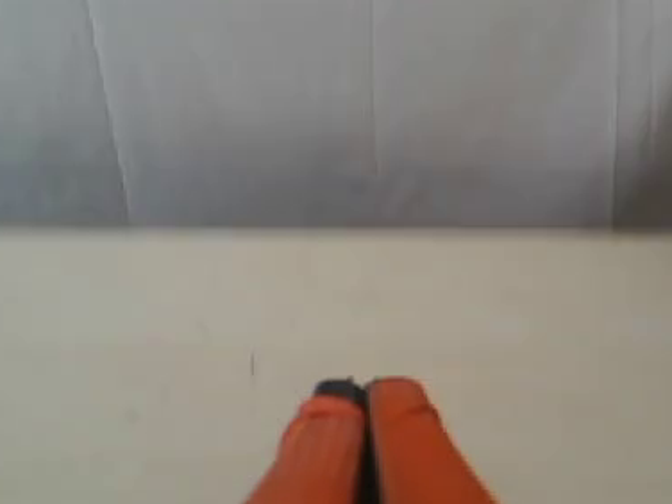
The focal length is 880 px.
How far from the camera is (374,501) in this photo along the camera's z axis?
0.102 m

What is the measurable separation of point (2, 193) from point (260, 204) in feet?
0.822

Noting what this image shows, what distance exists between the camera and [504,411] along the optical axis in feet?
1.798

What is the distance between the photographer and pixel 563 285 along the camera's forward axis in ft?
2.196

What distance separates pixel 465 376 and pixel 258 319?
0.512ft

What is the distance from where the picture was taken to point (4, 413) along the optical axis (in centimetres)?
55.9

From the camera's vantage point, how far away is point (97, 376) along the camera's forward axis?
587 mm

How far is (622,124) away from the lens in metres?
0.769

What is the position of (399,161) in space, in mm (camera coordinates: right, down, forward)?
(59, -84, 813)

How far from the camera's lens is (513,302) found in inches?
25.56

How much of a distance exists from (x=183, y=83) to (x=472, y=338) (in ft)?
1.174

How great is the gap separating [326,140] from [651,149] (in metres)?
0.294

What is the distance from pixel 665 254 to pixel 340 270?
0.264 m

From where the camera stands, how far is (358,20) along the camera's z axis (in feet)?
2.415

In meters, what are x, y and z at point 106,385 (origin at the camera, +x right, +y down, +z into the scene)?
(-0.147, 0.085, 0.580)

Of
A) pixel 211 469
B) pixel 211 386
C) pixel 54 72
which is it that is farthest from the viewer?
pixel 54 72

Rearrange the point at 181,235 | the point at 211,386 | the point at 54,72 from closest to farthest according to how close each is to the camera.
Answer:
the point at 211,386 → the point at 181,235 → the point at 54,72

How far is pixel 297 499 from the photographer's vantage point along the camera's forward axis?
8.6 cm

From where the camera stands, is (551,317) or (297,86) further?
(297,86)

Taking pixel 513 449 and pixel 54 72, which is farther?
pixel 54 72

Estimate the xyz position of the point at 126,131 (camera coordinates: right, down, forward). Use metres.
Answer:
(-0.194, -0.112, 0.821)

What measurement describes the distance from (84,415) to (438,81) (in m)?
0.406

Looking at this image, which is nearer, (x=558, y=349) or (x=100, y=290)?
(x=558, y=349)
